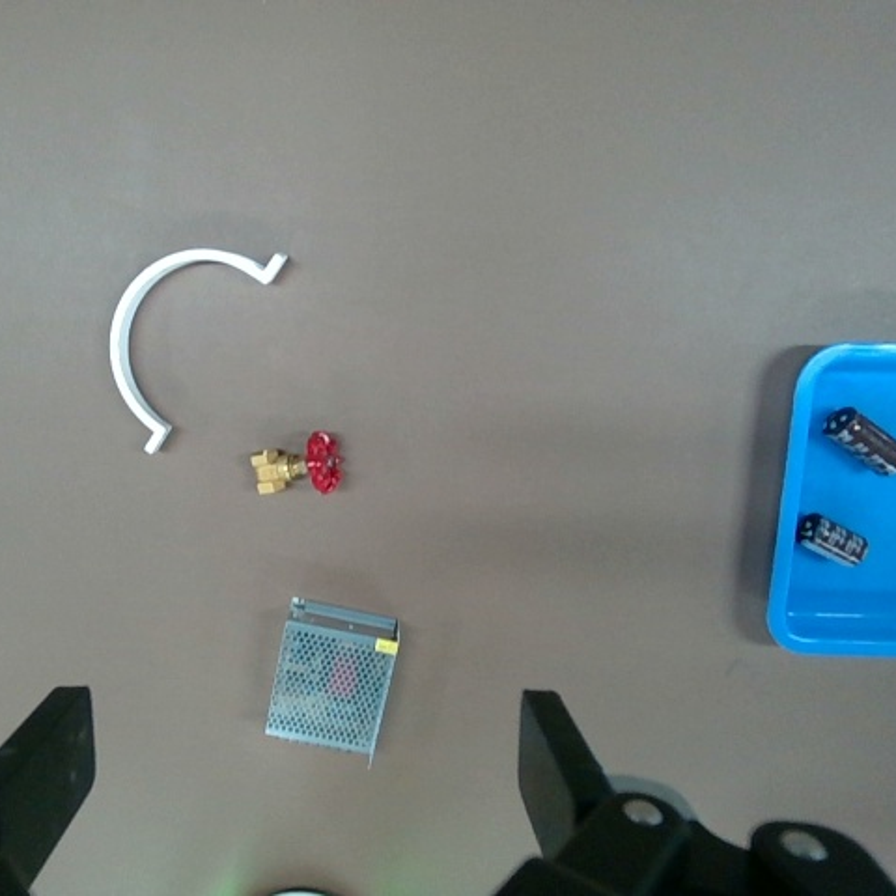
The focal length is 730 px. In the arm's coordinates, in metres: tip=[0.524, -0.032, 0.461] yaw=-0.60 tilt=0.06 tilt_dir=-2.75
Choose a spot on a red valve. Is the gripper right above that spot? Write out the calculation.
Red valve: at (322, 458)
Where the gripper would land: (357, 452)
Error right in the picture ≈ -0.028 m
Error up in the picture ≈ 0.002 m
Picture right, in the arm's axes = (cos(yaw), sin(yaw)) = (cos(-0.60), sin(-0.60)) = (0.825, -0.565)
Picture up, in the arm's axes = (-sin(yaw), cos(yaw)) = (0.565, 0.825)
Move = error right * picture right + error up * picture up = -0.028 * (0.825, -0.565) + 0.002 * (0.565, 0.825) = (-0.022, 0.017) m
Goal = tip + move = (0.524, -0.032) + (-0.022, 0.017) = (0.502, -0.015) m
Length of the move = sqrt((-0.022)^2 + 0.017^2) = 0.028 m
Lined up (within 0.02 m)? 0.028 >= 0.02, so no
